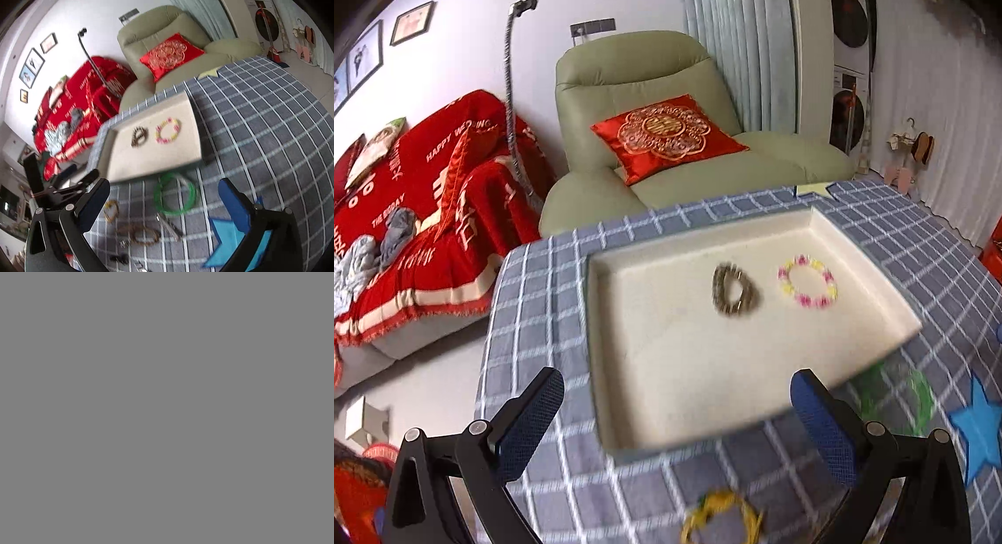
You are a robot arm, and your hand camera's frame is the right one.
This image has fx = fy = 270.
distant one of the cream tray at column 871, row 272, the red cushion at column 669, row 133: red cushion
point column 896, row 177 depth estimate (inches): 57.8
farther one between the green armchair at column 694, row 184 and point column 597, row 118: point column 597, row 118
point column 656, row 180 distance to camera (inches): 29.1
